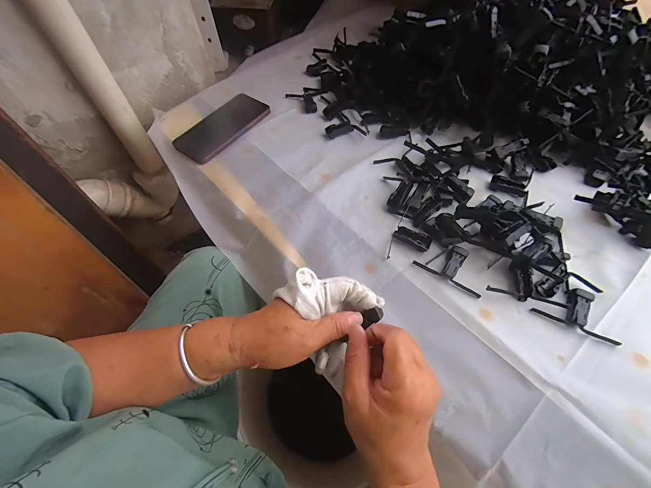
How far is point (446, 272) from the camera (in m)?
0.374
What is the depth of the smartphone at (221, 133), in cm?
53.9
